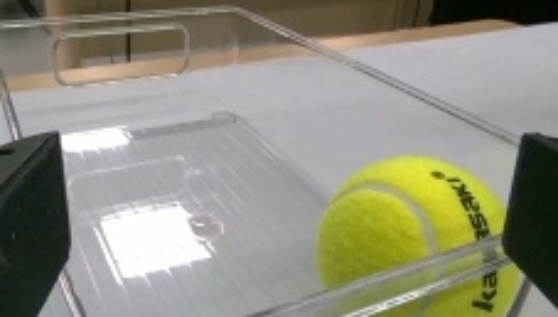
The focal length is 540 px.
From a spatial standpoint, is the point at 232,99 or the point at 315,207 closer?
the point at 315,207

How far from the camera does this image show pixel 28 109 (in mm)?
373

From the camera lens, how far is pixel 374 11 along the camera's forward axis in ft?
6.052

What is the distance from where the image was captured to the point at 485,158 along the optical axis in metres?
0.349

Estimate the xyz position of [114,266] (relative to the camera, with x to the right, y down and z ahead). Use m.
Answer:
(-0.075, 0.049, 0.236)

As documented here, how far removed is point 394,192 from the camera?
18.7 cm

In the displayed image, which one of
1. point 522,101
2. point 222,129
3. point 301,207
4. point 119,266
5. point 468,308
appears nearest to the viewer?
point 468,308

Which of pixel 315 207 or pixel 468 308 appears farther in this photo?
pixel 315 207

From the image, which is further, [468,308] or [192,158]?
[192,158]

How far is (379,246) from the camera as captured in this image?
0.184 meters

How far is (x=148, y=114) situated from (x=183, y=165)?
7.9 centimetres

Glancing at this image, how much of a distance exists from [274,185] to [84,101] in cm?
17.8

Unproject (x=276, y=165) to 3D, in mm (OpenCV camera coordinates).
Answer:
(-2, 4, 331)

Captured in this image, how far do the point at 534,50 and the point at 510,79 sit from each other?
0.397 feet

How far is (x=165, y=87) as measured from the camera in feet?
1.416

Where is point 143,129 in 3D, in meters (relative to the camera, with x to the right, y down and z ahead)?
(-0.093, -0.020, 0.360)

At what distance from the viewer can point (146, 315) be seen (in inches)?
8.33

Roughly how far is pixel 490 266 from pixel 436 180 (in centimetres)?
3.7

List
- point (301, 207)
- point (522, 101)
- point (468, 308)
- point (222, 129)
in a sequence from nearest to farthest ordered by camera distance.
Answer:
1. point (468, 308)
2. point (301, 207)
3. point (222, 129)
4. point (522, 101)

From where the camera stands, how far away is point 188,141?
1.151ft

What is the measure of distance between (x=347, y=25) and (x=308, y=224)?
1625 mm

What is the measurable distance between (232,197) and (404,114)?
0.559 feet

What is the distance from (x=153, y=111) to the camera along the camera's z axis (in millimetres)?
385
